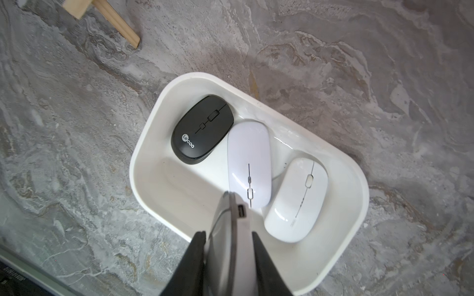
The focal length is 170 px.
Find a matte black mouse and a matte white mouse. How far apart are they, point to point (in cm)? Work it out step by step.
Matte black mouse: pixel (205, 124), depth ≈ 21.8 cm
Matte white mouse: pixel (297, 204), depth ≈ 20.7 cm
Gap in the image plane ≈ 15.0 cm
Depth gap = 21.8 − 20.7 = 1.1 cm
Distance = √(gap in the image plane² + depth gap²) = √(15.0² + 1.1²) = 15.0 cm
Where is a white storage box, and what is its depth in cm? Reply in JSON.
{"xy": [178, 190], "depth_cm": 24.7}
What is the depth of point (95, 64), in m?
0.265
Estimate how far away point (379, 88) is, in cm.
21.6
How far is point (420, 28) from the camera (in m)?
0.206
